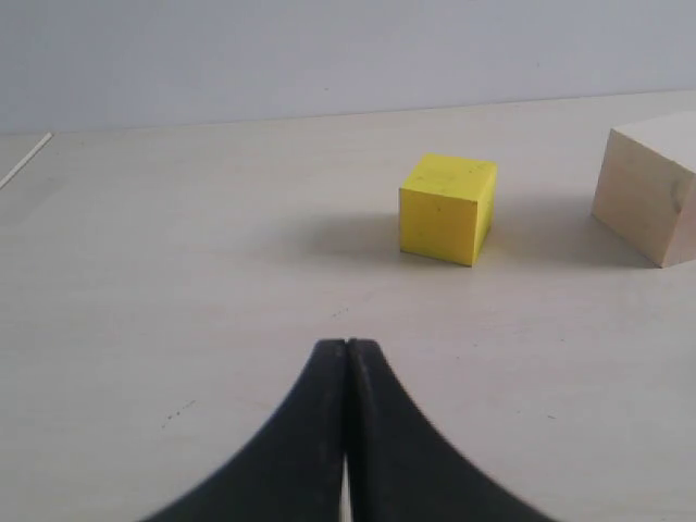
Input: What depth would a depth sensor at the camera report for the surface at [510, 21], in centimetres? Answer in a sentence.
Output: From the viewpoint of this photo, the surface at [510, 21] is 59.9 cm away.
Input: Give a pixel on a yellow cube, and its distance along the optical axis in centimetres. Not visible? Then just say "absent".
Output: [446, 208], 38.9 cm
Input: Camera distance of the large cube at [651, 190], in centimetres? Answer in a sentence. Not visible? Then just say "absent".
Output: From the lens, the large cube at [651, 190] is about 38.8 cm away.
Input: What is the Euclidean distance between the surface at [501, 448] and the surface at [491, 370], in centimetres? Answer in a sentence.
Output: The vector from the surface at [501, 448] to the surface at [491, 370] has a length of 5.2 cm.
